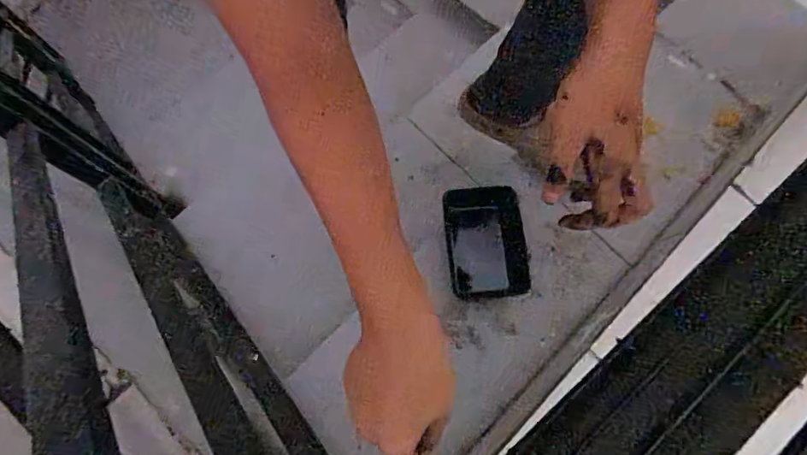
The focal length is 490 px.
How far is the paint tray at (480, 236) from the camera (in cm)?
78.0
